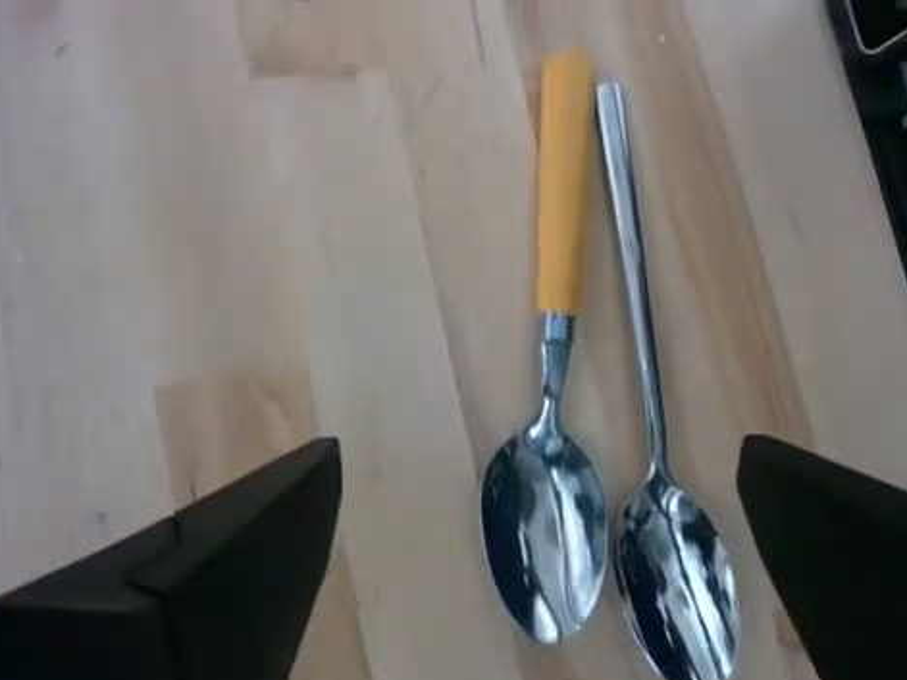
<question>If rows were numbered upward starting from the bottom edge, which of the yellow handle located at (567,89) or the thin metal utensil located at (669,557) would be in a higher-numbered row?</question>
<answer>the yellow handle</answer>
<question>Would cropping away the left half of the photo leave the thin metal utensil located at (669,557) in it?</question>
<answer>yes</answer>
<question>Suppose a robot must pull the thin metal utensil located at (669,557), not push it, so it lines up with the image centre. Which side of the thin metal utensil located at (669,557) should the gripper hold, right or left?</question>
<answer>left</answer>
